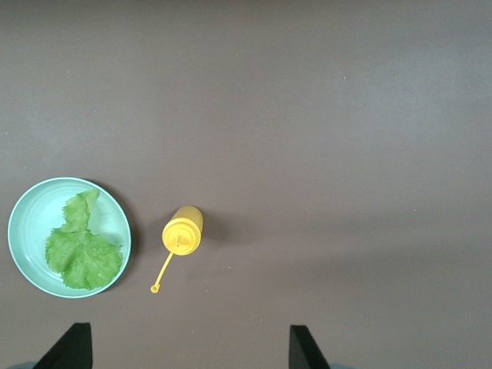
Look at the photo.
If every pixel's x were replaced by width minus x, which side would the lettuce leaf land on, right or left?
right
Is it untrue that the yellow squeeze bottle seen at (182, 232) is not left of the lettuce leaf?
no
